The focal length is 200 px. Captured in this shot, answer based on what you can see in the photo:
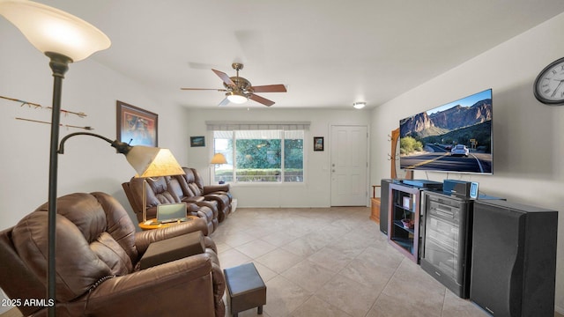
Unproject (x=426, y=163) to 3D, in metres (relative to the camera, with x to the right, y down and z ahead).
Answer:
(1.89, 0.06, 2.55)

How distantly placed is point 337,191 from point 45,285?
469 cm

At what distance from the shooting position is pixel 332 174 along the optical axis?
4883mm

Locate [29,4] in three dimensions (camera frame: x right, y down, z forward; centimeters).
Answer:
(-75, -45, 58)

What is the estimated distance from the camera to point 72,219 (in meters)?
1.27

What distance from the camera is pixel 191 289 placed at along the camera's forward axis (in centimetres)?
119

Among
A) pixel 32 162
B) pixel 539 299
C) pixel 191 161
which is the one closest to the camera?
pixel 539 299

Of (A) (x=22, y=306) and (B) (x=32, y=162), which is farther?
(B) (x=32, y=162)

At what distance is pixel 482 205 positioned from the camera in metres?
1.68

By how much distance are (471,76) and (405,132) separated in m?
0.92

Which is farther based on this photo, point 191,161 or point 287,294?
point 191,161

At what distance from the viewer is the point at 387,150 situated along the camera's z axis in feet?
13.5

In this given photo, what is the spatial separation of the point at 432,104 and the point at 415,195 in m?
1.46

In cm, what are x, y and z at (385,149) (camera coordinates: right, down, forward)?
(221, -20, 416)

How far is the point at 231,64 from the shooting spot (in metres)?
2.39

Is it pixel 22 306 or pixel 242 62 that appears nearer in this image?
pixel 22 306

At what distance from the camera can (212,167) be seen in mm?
4852

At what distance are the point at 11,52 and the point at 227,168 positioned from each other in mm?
3592

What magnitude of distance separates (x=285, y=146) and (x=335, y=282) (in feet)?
11.0

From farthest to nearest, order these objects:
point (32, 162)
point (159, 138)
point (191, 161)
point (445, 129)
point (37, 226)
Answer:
point (191, 161) > point (159, 138) > point (445, 129) > point (32, 162) > point (37, 226)

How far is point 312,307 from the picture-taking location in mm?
1691

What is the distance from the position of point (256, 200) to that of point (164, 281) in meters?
3.74

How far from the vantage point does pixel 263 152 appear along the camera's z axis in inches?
193
